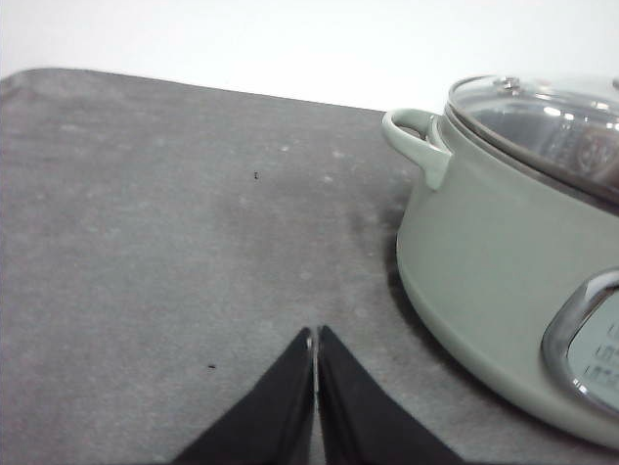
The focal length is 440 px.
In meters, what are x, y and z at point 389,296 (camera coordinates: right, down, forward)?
(0.061, 0.048, 0.334)

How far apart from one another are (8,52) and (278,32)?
1.316 ft

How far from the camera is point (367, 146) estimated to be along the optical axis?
593mm

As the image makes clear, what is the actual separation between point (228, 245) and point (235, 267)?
2.9 cm

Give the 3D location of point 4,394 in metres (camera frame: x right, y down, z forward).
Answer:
(-0.154, 0.081, 0.228)

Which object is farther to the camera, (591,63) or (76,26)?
(591,63)

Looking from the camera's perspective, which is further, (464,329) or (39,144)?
(39,144)

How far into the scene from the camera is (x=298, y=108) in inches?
27.13

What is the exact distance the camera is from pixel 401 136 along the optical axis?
10.40 inches

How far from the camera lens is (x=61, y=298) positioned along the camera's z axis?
0.946 feet

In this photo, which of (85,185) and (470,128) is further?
(85,185)

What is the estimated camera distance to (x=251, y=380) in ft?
0.83

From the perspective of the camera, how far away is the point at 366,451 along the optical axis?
70 mm

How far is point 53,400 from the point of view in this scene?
22.9 cm

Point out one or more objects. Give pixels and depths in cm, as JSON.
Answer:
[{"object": "steamer", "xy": [505, 244], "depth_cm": 21.7}]

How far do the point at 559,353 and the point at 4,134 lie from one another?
53.0 cm

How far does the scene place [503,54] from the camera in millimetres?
691

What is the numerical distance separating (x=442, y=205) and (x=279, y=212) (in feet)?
0.62
